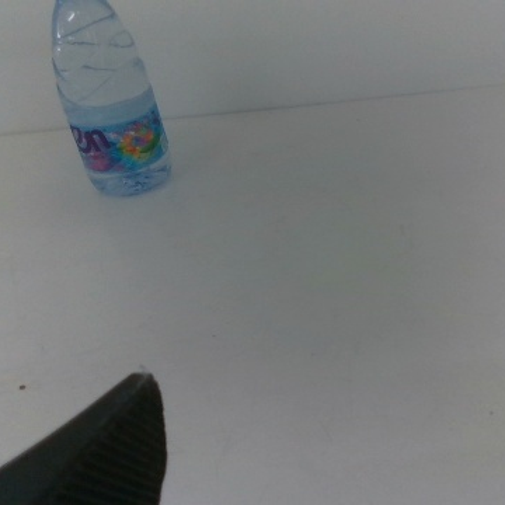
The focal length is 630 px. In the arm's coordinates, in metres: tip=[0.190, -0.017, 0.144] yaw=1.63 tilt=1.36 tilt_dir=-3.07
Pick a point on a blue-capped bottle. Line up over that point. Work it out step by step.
Blue-capped bottle: pixel (105, 91)
Going straight down, the gripper lands: below the image
Error right in the image: about -0.162 m
Error up in the image: about 0.357 m
Image right, in the arm's axes = (cos(yaw), sin(yaw)) = (cos(1.63), sin(1.63)) = (-0.059, 0.998)
Image up, in the arm's axes = (-sin(yaw), cos(yaw)) = (-0.998, -0.059)
Move = error right * image right + error up * image up = -0.162 * (-0.059, 0.998) + 0.357 * (-0.998, -0.059) = (-0.347, -0.183) m
New position = tip + move = (0.190, -0.017) + (-0.347, -0.183) = (-0.157, -0.200) m
Distance to move = sqrt((-0.347)^2 + (-0.183)^2) = 0.392 m
Already lined up (within 0.02 m)? 0.392 >= 0.02, so no
